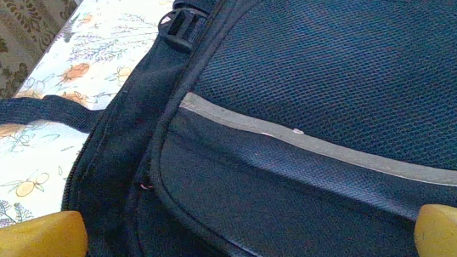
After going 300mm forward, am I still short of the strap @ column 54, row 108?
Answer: Nope
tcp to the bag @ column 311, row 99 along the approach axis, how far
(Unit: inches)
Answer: About 2.5in
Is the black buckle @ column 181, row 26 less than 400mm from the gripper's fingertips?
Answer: Yep
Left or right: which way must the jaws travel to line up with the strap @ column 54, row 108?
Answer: Left
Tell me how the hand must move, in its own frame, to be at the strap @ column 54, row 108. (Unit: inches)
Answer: Left: 5.5in / down: 1.4in / forward: 5.6in
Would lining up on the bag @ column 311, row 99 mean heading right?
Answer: Yep
